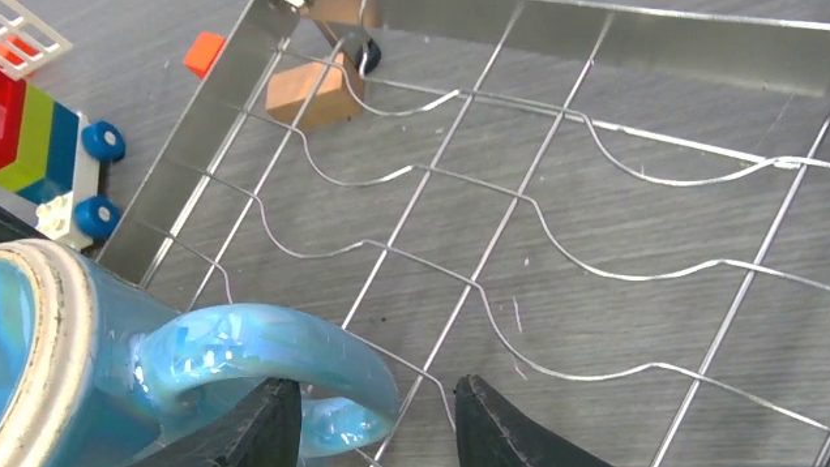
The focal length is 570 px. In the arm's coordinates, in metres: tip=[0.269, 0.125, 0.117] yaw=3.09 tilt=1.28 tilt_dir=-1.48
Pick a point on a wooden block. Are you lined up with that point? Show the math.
Wooden block: pixel (334, 106)
Spot straight below the gripper: (375, 386)
Gap right in the image ≈ -0.069 m
Gap up in the image ≈ 0.190 m
Image right, in the arm's axes = (cos(yaw), sin(yaw)) = (cos(3.09), sin(3.09)) = (-0.999, 0.052)
Image up, in the arm's axes = (-sin(yaw), cos(yaw)) = (-0.052, -0.999)
Move = gap right × image right + gap up × image up = -0.069 × (-0.999, 0.052) + 0.190 × (-0.052, -0.999) = (0.059, -0.193) m
New position = tip + move = (0.269, 0.125) + (0.059, -0.193) = (0.328, -0.068) m
Distance to move = √(0.059² + (-0.193)²) = 0.202 m
Lined up (within 0.02 m)? 0.202 ≥ 0.02, so no
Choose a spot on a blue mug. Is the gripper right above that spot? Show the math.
Blue mug: pixel (34, 376)
Spot straight below the gripper: (375, 386)
Gap right in the image ≈ -0.051 m
Gap up in the image ≈ -0.007 m
Image right, in the arm's axes = (cos(yaw), sin(yaw)) = (cos(3.09), sin(3.09)) = (-0.999, 0.052)
Image up, in the arm's axes = (-sin(yaw), cos(yaw)) = (-0.052, -0.999)
Move = gap right × image right + gap up × image up = -0.051 × (-0.999, 0.052) + (-0.007) × (-0.052, -0.999) = (0.051, 0.004) m
New position = tip + move = (0.269, 0.125) + (0.051, 0.004) = (0.320, 0.129) m
Distance to move = √(0.051² + 0.004²) = 0.051 m
Lined up (within 0.02 m)? 0.051 ≥ 0.02, so no
